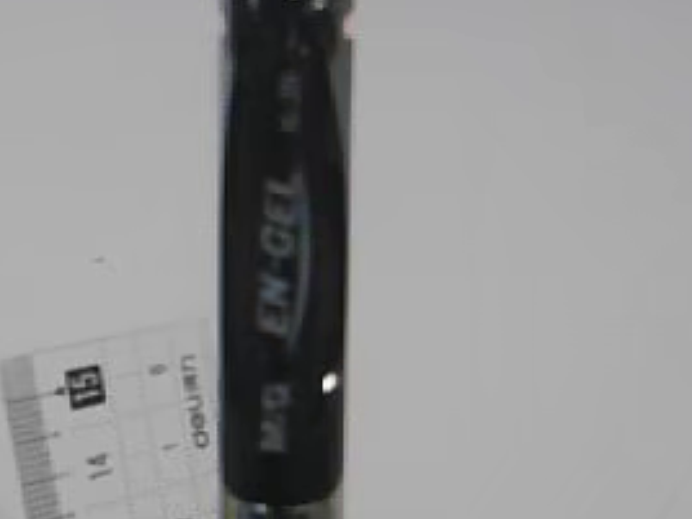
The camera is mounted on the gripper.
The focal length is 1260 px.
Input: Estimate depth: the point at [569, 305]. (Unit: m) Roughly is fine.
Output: 0.44 m
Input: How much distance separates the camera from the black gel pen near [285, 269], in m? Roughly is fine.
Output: 0.10 m
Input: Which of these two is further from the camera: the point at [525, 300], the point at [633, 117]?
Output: the point at [633, 117]
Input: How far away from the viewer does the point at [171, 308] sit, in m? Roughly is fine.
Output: 0.43 m
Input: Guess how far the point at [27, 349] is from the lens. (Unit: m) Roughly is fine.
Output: 0.41 m
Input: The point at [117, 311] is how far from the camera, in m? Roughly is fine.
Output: 0.43 m
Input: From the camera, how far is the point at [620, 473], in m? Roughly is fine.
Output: 0.36 m
